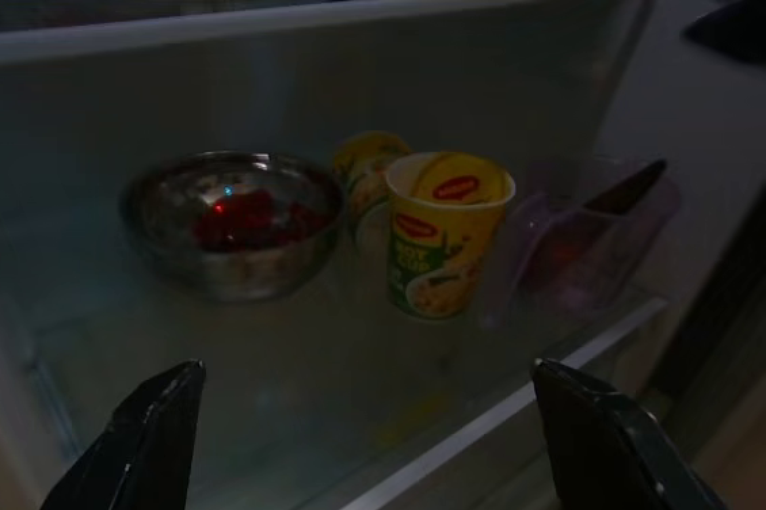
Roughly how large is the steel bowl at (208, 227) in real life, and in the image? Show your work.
True size ≈ 16.4 cm
Edges: (126, 227), (339, 227)
Apparent size = 339 − 126 = 213 px
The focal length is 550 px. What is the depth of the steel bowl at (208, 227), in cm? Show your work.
Depth = focal length × true size / apparent size = 550 × 16.4 / 213 = 42.3 cm
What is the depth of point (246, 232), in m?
0.466
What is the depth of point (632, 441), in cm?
7.7
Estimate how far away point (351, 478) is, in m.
0.356
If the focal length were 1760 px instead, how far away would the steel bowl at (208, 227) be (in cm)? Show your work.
Depth = focal length × true size / apparent size = 1760 × 16.4 / 213 = 135.5 cm
